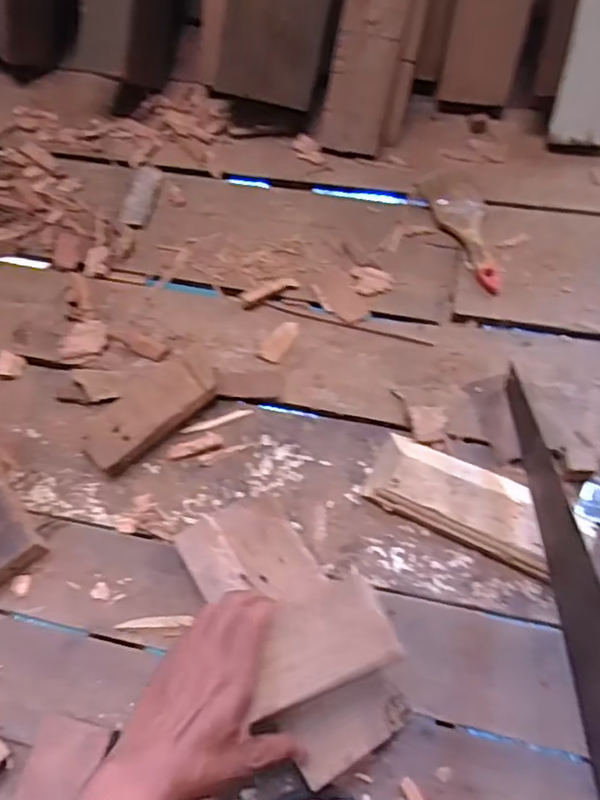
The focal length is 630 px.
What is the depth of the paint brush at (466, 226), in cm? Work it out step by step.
Edges: (425, 179), (499, 293)
Real span parallel to the image plane: about 17.5 cm
Apparent span = sqrt((499 - 425)^2 + (293 - 179)^2) = 136 px
Distance from the camera = focal length * real span / apparent span = 630 * 17.5 / 136 = 81.1 cm
